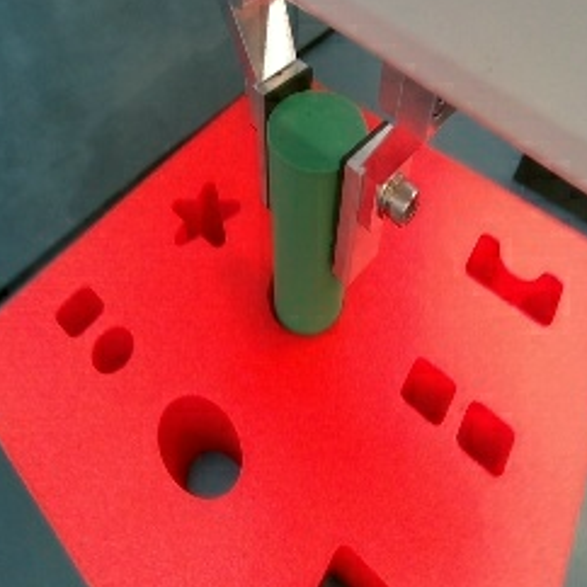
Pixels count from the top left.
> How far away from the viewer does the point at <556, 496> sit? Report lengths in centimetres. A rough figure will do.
Around 14 centimetres.
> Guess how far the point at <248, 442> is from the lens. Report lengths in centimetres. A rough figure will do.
Around 15 centimetres.
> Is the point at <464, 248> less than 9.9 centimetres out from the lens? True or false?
False.
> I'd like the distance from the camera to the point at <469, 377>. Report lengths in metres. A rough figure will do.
Around 0.16 metres.
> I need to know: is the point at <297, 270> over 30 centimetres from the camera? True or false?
False.
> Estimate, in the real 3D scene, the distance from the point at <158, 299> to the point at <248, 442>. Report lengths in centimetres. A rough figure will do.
Around 7 centimetres.
